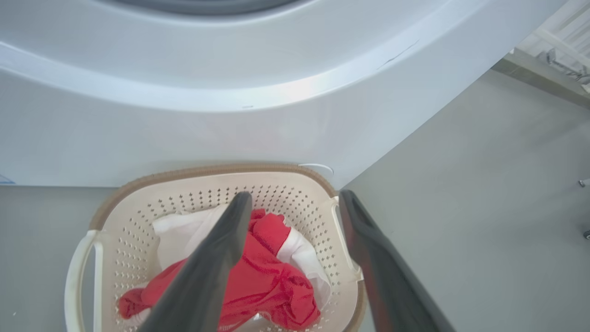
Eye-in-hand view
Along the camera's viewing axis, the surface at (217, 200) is 0.335 m out.
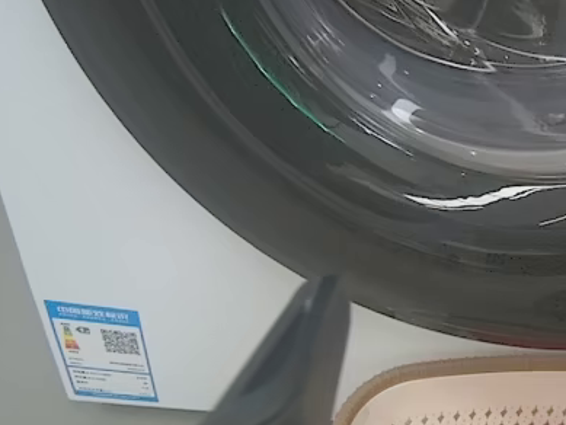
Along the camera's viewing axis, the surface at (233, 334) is 0.558 m out.
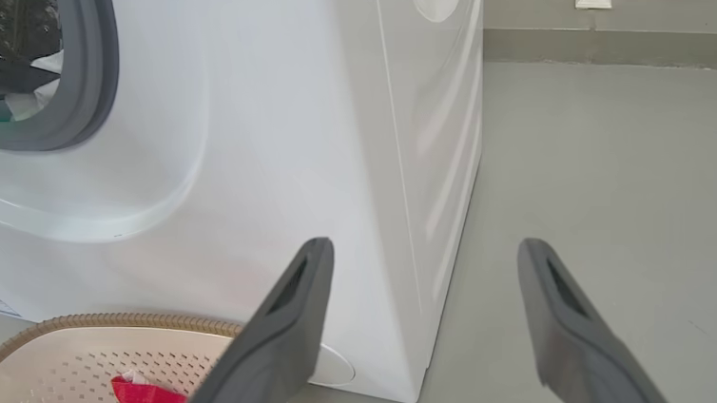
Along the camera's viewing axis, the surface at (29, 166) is 0.380 m out.
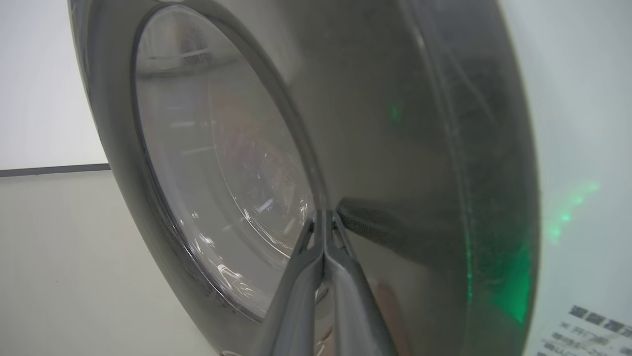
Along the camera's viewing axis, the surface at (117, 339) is 0.556 m out.
